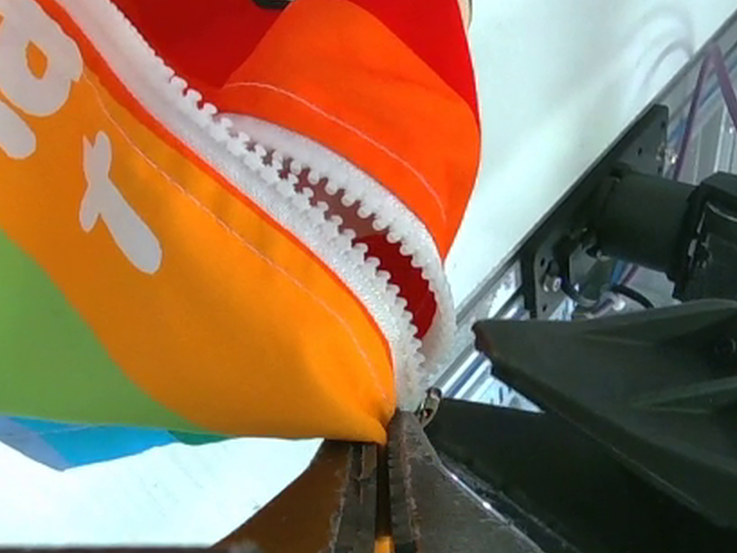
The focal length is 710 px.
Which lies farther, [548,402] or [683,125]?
[683,125]

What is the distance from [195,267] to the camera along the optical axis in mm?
124

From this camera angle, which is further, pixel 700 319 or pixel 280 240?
pixel 700 319

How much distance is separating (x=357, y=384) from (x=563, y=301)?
411 mm

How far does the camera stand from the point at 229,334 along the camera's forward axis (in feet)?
0.403

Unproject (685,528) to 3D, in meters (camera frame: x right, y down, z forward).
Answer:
(0.081, 0.064, 0.173)

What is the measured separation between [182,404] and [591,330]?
0.319 ft

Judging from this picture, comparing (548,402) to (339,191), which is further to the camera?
(548,402)

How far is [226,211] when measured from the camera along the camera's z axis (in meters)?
0.122

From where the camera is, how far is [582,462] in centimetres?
17.8

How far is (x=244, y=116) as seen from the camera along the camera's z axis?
0.129 m

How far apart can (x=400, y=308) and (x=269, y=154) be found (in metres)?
0.036

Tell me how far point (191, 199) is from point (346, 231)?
2.7 centimetres

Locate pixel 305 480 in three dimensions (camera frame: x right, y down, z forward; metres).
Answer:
(-0.009, 0.030, 0.101)

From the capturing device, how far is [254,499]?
0.314 m

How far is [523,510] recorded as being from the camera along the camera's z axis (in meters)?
0.163

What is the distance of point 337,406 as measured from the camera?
11.9cm
